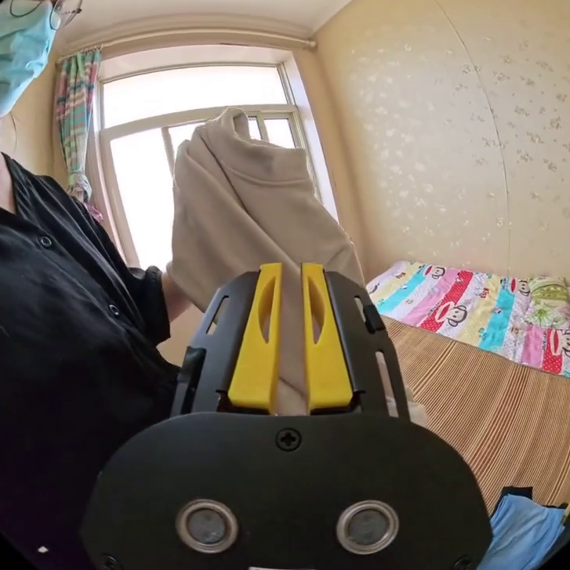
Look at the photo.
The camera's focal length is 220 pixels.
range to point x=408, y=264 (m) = 1.77
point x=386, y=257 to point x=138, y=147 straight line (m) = 2.45
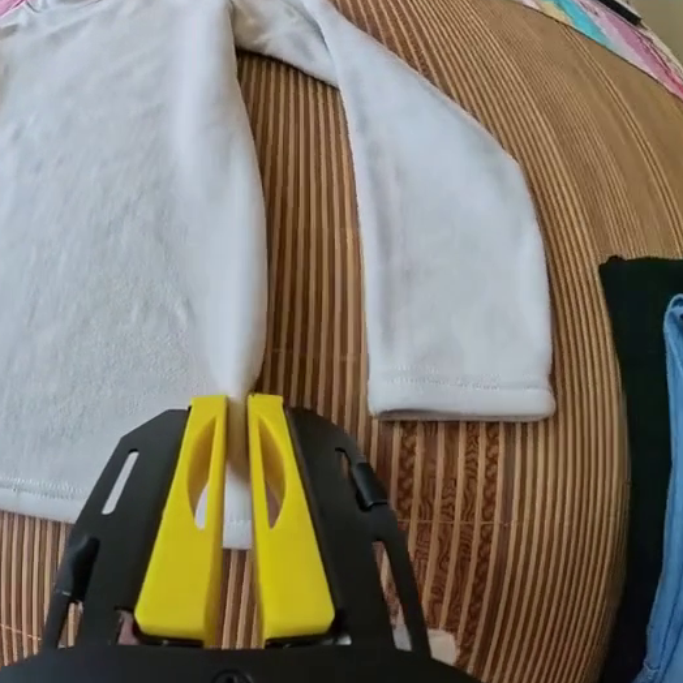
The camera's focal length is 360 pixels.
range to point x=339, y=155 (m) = 0.24
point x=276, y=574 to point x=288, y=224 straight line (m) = 0.19
